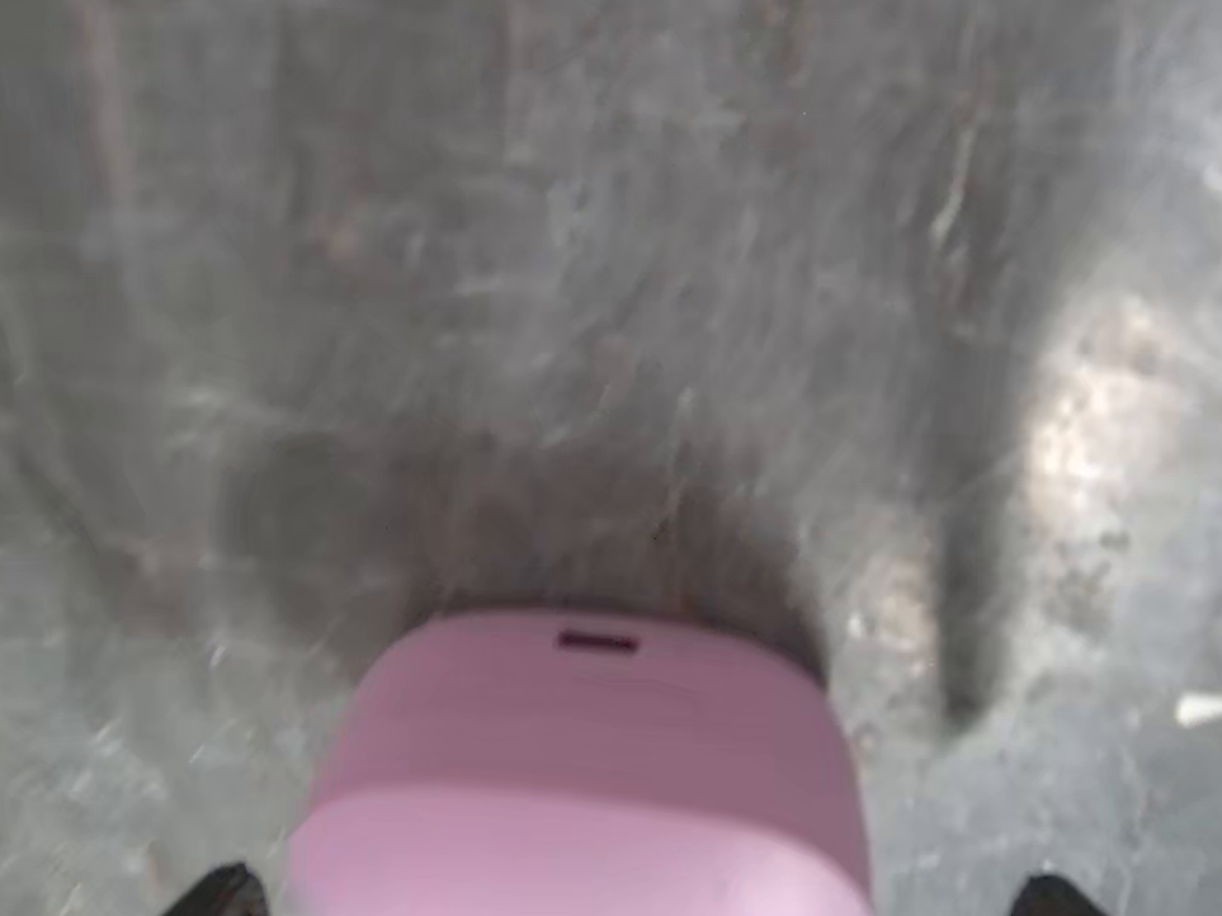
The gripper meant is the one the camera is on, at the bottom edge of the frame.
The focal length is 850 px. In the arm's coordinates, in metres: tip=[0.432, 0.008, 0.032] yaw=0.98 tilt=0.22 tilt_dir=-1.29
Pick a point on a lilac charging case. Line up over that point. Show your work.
Lilac charging case: at (579, 832)
Spot straight below the gripper: (630, 914)
Error right in the picture ≈ -0.004 m
Error up in the picture ≈ 0.022 m
Picture right, in the arm's axes = (cos(yaw), sin(yaw)) = (cos(0.98), sin(0.98)) = (0.557, 0.830)
Picture up, in the arm's axes = (-sin(yaw), cos(yaw)) = (-0.830, 0.557)
Move = error right × picture right + error up × picture up = -0.004 × (0.557, 0.830) + 0.022 × (-0.830, 0.557) = (-0.020, 0.009) m
New position = tip + move = (0.432, 0.008) + (-0.020, 0.009) = (0.412, 0.017) m
Distance to move = √((-0.020)² + 0.009²) = 0.022 m
Lined up before moving (within 0.02 m)? 0.022 ≥ 0.02, so no
